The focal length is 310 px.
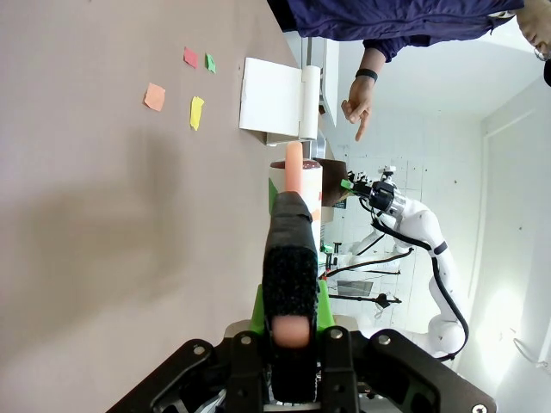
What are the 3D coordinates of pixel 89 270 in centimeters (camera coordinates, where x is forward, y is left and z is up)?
(17.2, 12.4, -3.1)

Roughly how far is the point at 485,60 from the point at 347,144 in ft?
7.898

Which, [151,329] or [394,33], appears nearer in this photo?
[151,329]

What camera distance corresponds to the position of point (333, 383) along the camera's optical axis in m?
0.081

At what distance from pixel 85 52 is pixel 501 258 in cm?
389.3

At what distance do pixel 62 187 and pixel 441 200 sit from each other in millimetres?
4455

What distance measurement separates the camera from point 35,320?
12.9 centimetres

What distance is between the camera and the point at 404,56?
2.592 m

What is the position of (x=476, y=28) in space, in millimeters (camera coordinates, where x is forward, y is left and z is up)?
(568, -492, 489)

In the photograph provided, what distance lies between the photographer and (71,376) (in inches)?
5.91

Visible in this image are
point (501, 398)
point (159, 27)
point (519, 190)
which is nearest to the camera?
point (159, 27)

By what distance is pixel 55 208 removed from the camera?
0.143 meters

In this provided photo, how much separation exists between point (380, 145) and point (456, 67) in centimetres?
180.2

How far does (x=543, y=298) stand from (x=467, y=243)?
6.399ft

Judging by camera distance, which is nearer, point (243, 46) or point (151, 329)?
point (151, 329)

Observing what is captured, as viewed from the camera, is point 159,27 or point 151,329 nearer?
point 159,27

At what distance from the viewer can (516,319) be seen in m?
2.352

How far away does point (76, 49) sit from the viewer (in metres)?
0.135

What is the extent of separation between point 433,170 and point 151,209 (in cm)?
437.7

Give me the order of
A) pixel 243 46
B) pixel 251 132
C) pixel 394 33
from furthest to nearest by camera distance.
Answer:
pixel 394 33 → pixel 251 132 → pixel 243 46

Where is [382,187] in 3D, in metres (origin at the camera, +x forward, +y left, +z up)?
(0.959, -0.324, 0.114)

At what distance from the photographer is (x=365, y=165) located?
4.279m

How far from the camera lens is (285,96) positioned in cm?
40.5
